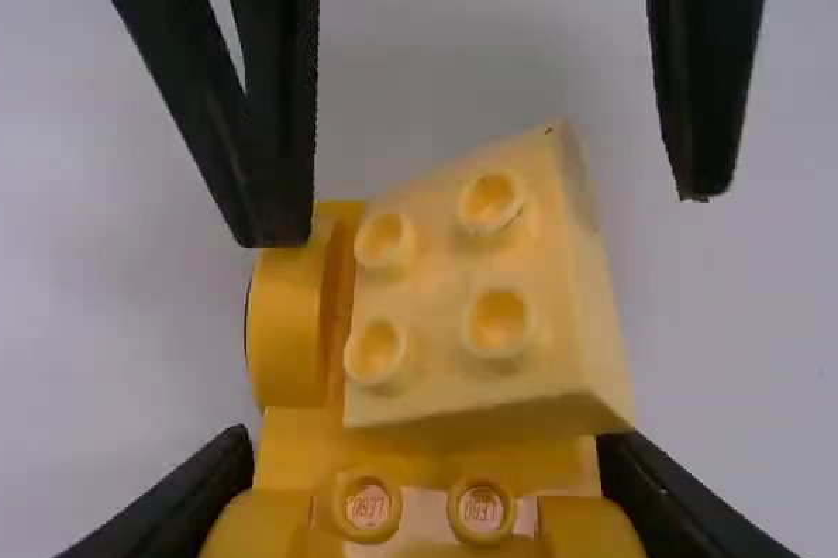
Operator: In the wrist camera, up or down from the end effector centerline, how far is the tilted pale-yellow block at pixel (x=438, y=282)? I need it in m. A rough figure will do. Count up as positive.
Robot: 0.04
